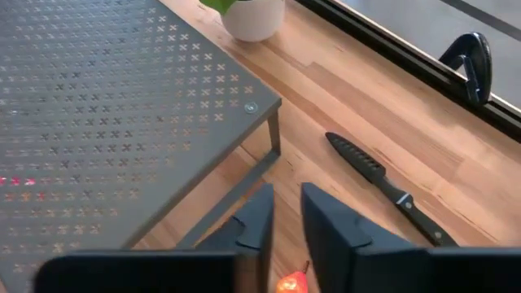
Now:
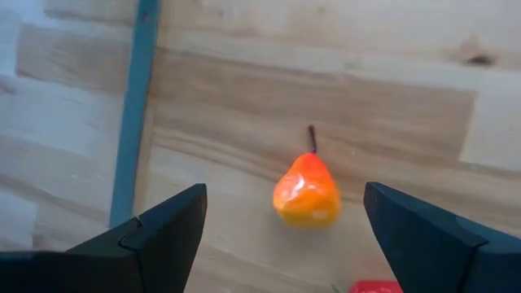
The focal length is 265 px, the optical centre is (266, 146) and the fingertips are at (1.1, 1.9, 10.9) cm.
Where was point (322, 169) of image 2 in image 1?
[306, 282]
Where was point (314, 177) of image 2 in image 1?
[300, 285]
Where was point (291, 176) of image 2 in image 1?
[291, 278]
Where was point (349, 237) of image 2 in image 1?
out of view
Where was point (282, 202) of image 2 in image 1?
[284, 288]
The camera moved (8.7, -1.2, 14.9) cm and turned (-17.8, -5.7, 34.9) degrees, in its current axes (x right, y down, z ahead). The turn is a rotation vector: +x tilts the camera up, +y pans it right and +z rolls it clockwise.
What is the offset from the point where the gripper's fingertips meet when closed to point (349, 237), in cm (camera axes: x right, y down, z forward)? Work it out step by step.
Match in image 1: out of view, so can't triangulate
Estimated depth ≈ 14.3 cm
Right of the camera = (x - centre x) · depth / focal length = (349 - 266) · 14.3 / 265 = 4.5 cm
Down from the camera = (y - centre y) · depth / focal length = (237 - 146) · 14.3 / 265 = 4.9 cm
Offset = (right, down, depth) - fingertips = (4.5, 4.9, 14.3) - (1.1, 1.9, 10.9) = (3.4, 3.0, 3.4) cm
Between the fingers? no
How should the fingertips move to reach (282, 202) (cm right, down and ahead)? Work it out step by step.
Match in image 1: (284, 288)
Lens distortion: small
Corrected for the turn = (284, 288) rotated by (17.8, 5.7, -34.9) degrees = (356, 161)
Disparity in x = 356 - 282 = 74 px
Pixels from centre = 356 - 266 = 90 px
Depth = (focal length · move right - pixels from centre · move ahead) / disparity = (265 · 8.7 - 90 · 14.9) / 74 = (2305.5 - 1341) / 74 = 964.5 / 74 = 13.0 cm
Right of the camera = (x - centre x) · depth / focal length = (282 - 266) · 13.0 / 265 = 0.8 cm
Down from the camera = (y - centre y) · depth / focal length = (202 - 146) · 13.0 / 265 = 2.7 cm
Offset = (right, down, depth) - fingertips = (0.8, 2.7, 13.0) - (1.1, 1.9, 10.9) = (-0.3, 0.8, 2.1) cm
Between the fingers? no
